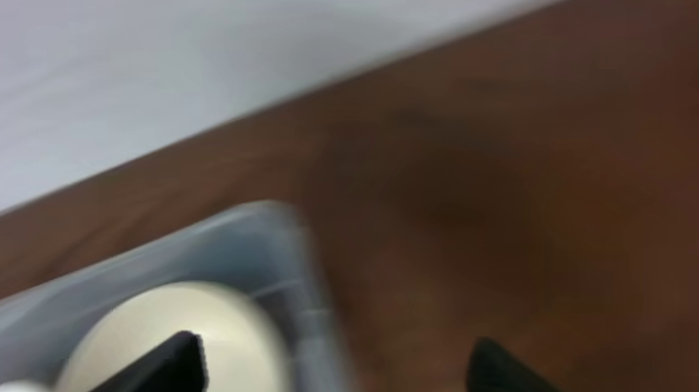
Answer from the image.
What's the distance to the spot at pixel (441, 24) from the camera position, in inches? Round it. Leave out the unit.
19

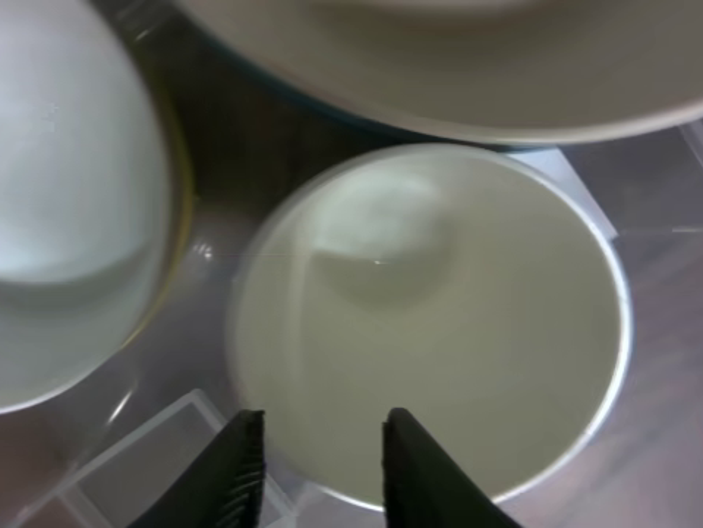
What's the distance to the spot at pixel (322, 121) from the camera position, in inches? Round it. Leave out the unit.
7

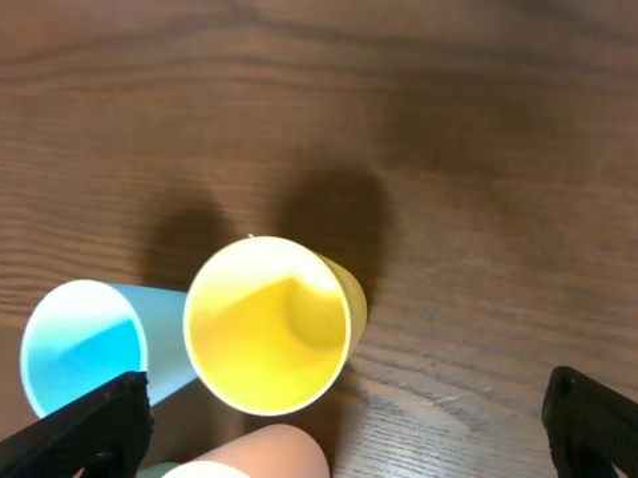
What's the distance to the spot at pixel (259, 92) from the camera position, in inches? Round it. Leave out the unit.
12

